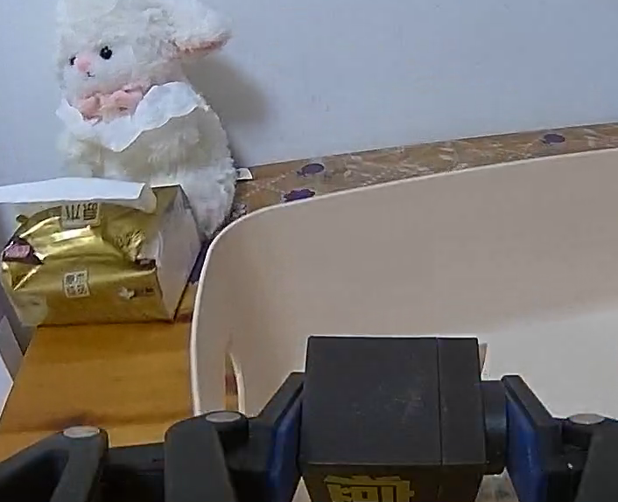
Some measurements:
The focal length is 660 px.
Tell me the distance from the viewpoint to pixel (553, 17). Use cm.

58.1 centimeters

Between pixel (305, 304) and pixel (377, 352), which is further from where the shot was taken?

pixel (305, 304)

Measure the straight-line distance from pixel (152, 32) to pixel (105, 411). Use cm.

29.0 centimeters

